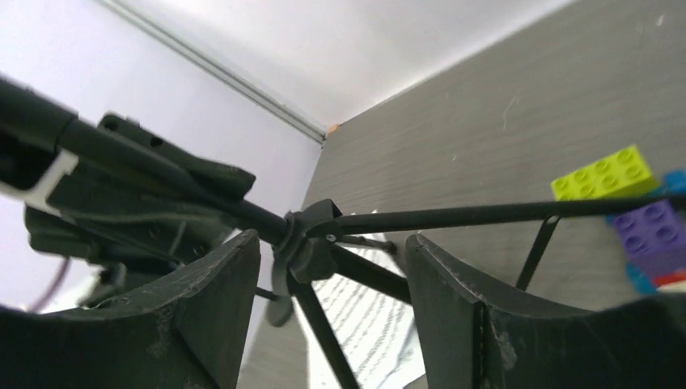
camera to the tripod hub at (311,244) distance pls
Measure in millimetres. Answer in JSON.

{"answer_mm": 208}

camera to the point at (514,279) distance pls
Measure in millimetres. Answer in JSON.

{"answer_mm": 360}

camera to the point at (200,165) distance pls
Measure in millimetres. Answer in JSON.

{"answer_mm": 199}

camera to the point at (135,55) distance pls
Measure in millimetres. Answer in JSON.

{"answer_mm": 782}

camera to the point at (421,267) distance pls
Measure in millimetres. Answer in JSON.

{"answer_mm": 123}

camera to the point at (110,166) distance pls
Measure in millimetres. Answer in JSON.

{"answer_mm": 183}

